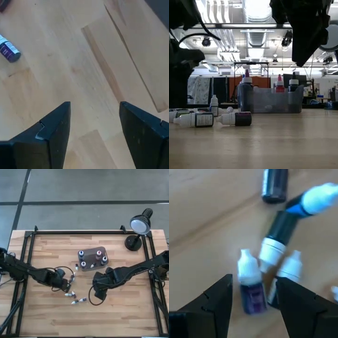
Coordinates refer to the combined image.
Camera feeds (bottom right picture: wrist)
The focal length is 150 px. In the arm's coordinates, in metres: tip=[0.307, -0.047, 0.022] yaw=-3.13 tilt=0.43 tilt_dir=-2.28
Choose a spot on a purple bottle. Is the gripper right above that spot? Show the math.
Purple bottle: at (251, 287)
Where the gripper would land: (256, 281)
Offset right in the picture ≈ -0.004 m
Offset up in the picture ≈ -0.004 m
Picture right, in the arm's axes = (cos(yaw), sin(yaw)) = (cos(-3.13), sin(-3.13)) = (-1.000, -0.012)
Picture up, in the arm's axes = (-sin(yaw), cos(yaw)) = (0.012, -1.000)
Move = offset right × picture right + offset up × picture up = -0.004 × (-1.000, -0.012) + (-0.004) × (0.012, -1.000) = (0.004, 0.004) m
New position = tip + move = (0.307, -0.047) + (0.004, 0.004) = (0.311, -0.043) m
Distance to move = √(0.004² + 0.004²) = 0.006 m
Lined up (within 0.02 m)? 0.006 < 0.02, so yes
